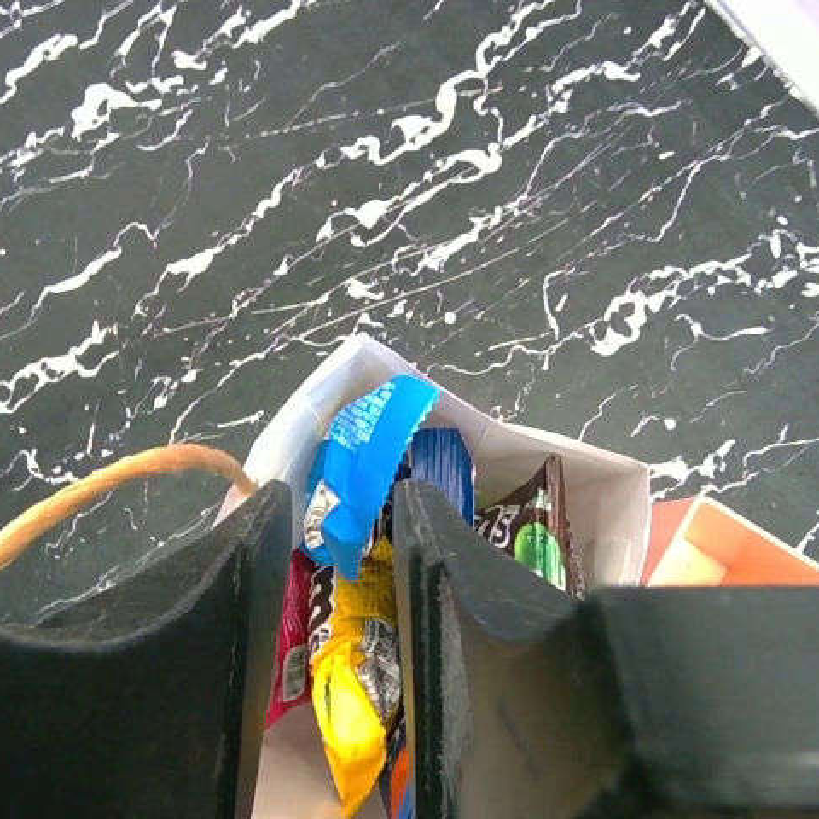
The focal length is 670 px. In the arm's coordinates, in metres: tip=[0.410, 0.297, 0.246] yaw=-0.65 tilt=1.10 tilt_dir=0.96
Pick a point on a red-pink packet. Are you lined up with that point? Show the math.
Red-pink packet: pixel (294, 669)
Where the gripper would land if lowered straight down: (354, 504)
Gap right in the picture: about -0.032 m
Gap up in the picture: about -0.057 m
Picture right, in the arm's axes = (cos(yaw), sin(yaw)) = (cos(-0.65), sin(-0.65)) = (0.796, -0.605)
Picture up, in the arm's axes = (-sin(yaw), cos(yaw)) = (0.605, 0.796)
Move = gap right * picture right + gap up * picture up = -0.032 * (0.796, -0.605) + (-0.057) * (0.605, 0.796) = (-0.060, -0.026) m
New position = tip + move = (0.410, 0.297) + (-0.060, -0.026) = (0.350, 0.271) m
Distance to move = sqrt((-0.060)^2 + (-0.026)^2) = 0.065 m
Lined up (within 0.02 m)? 0.065 >= 0.02, so no
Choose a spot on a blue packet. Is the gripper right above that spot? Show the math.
Blue packet: pixel (350, 478)
Where the gripper would land if lowered straight down: (354, 504)
Gap right in the picture: about -0.001 m
Gap up in the picture: about 0.008 m
Picture right, in the arm's axes = (cos(yaw), sin(yaw)) = (cos(-0.65), sin(-0.65)) = (0.796, -0.605)
Picture up, in the arm's axes = (-sin(yaw), cos(yaw)) = (0.605, 0.796)
Move = gap right * picture right + gap up * picture up = -0.001 * (0.796, -0.605) + 0.008 * (0.605, 0.796) = (0.004, 0.007) m
New position = tip + move = (0.410, 0.297) + (0.004, 0.007) = (0.414, 0.304) m
Distance to move = sqrt(0.004^2 + 0.007^2) = 0.008 m
Lined up (within 0.02 m)? 0.008 < 0.02, so yes
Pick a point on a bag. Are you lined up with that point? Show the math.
Bag: pixel (608, 493)
Where the gripper would land if lowered straight down: (354, 504)
Gap right in the picture: about 0.069 m
Gap up in the picture: about 0.003 m
Picture right, in the arm's axes = (cos(yaw), sin(yaw)) = (cos(-0.65), sin(-0.65)) = (0.796, -0.605)
Picture up, in the arm's axes = (-sin(yaw), cos(yaw)) = (0.605, 0.796)
Move = gap right * picture right + gap up * picture up = 0.069 * (0.796, -0.605) + 0.003 * (0.605, 0.796) = (0.057, -0.039) m
New position = tip + move = (0.410, 0.297) + (0.057, -0.039) = (0.467, 0.258) m
Distance to move = sqrt(0.057^2 + (-0.039)^2) = 0.069 m
Lined up (within 0.02 m)? 0.069 >= 0.02, so no
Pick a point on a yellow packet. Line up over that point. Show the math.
Yellow packet: pixel (354, 615)
Where the gripper would land if lowered straight down: (354, 504)
Gap right in the picture: about -0.005 m
Gap up in the picture: about -0.034 m
Picture right, in the arm's axes = (cos(yaw), sin(yaw)) = (cos(-0.65), sin(-0.65)) = (0.796, -0.605)
Picture up, in the arm's axes = (-sin(yaw), cos(yaw)) = (0.605, 0.796)
Move = gap right * picture right + gap up * picture up = -0.005 * (0.796, -0.605) + (-0.034) * (0.605, 0.796) = (-0.025, -0.024) m
New position = tip + move = (0.410, 0.297) + (-0.025, -0.024) = (0.385, 0.273) m
Distance to move = sqrt((-0.025)^2 + (-0.024)^2) = 0.035 m
Already lined up (within 0.02 m)? 0.035 >= 0.02, so no
